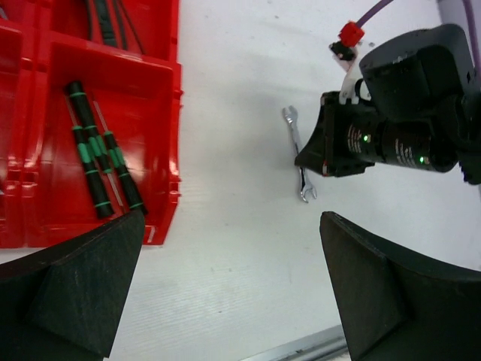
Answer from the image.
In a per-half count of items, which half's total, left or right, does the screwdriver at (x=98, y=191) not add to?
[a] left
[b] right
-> [b]
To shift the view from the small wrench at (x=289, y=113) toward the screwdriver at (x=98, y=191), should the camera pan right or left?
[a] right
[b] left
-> [b]
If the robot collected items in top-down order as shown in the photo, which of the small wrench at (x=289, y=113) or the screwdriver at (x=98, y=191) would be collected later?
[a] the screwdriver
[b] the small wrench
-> [a]
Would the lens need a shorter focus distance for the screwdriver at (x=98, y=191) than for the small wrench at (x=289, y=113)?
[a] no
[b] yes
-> [b]
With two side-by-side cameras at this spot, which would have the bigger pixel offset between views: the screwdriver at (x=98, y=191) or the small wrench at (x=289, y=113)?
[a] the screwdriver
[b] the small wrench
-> [a]
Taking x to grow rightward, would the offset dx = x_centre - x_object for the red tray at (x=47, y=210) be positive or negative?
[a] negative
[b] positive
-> [b]
